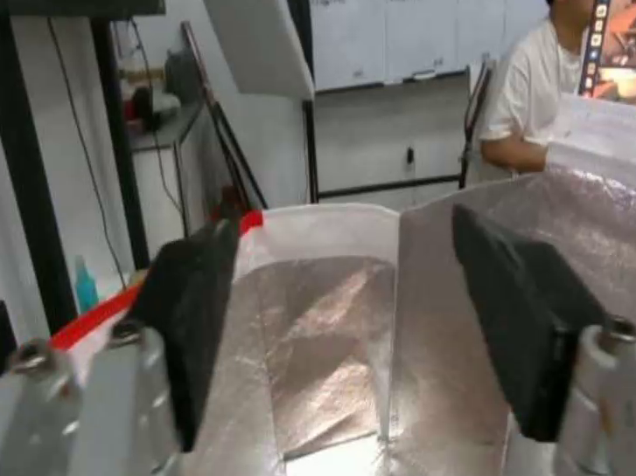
How far does the camera sit from the spot at column 482, row 386? In millimeters, please. Answer in a sentence.
The depth of the spot at column 482, row 386 is 323 mm.
Estimate the distance from the camera to the spot at column 411, row 300. In millimeters, please. Answer in a sentence.
Along the camera's viewing axis, the spot at column 411, row 300 is 332 mm out.
I'd like the distance from the camera to the spot at column 431, row 232. In millimeters, please. Answer in a sentence.
The depth of the spot at column 431, row 232 is 306 mm.
